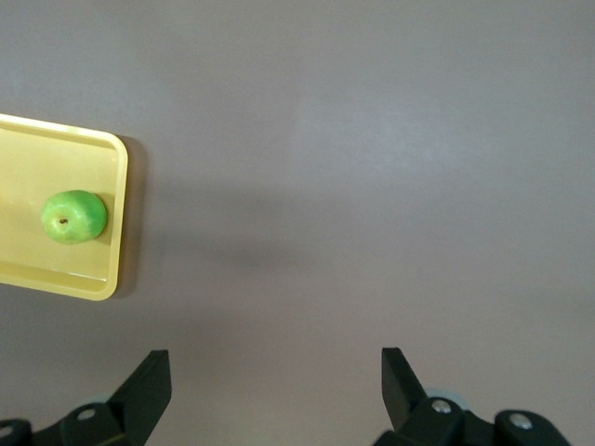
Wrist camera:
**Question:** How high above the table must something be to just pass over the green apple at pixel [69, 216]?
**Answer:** Its top is 7.4 centimeters up.

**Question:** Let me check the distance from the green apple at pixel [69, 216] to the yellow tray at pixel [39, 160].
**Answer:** The distance is about 13.9 centimeters.

